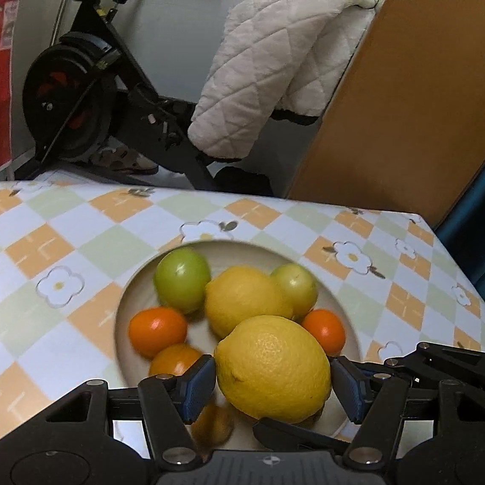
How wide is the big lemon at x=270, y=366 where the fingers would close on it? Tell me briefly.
That'd be about 5.7 cm.
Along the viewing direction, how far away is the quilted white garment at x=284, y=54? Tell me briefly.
It's 51.0 cm away.
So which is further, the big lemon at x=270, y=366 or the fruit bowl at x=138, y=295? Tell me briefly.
The more distant is the fruit bowl.
